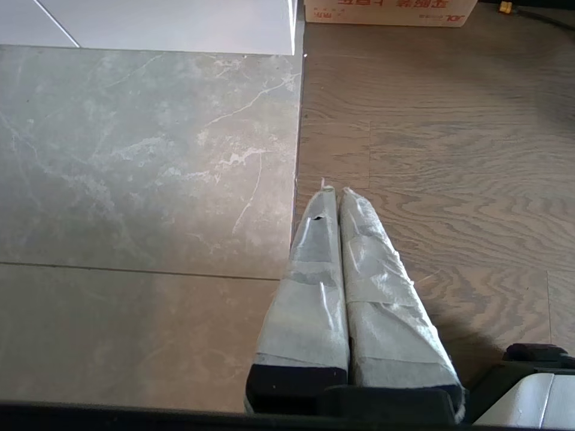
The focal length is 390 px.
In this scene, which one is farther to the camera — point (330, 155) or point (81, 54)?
point (81, 54)

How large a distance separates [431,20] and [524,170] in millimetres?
337

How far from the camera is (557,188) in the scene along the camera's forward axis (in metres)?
0.677

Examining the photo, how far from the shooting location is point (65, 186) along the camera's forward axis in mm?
726

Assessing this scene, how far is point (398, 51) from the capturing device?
0.751m

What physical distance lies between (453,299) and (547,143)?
341 millimetres

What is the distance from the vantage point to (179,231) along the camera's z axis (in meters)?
0.694

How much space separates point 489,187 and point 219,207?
19.21 inches

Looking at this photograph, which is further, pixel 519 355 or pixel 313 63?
pixel 313 63

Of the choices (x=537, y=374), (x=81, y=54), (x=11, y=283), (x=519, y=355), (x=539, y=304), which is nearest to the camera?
(x=537, y=374)

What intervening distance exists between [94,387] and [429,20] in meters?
0.892

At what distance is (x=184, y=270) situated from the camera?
2.221ft

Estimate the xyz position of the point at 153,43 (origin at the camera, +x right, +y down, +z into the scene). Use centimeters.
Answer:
(-21.8, -27.9, 63.9)

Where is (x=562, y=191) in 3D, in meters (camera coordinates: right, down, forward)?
(0.496, -0.043, 0.675)

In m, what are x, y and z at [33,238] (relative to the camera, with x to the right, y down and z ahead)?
(-0.458, 0.042, 0.710)

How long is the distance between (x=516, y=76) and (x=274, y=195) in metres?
0.515

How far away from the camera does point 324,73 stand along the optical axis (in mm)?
751

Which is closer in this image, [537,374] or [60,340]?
[537,374]

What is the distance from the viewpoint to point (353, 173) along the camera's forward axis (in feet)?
2.320

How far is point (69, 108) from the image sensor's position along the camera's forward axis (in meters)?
0.762

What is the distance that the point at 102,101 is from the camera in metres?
0.762

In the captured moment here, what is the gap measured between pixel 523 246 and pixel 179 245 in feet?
1.977

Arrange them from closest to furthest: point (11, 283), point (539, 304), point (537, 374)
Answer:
point (537, 374)
point (539, 304)
point (11, 283)
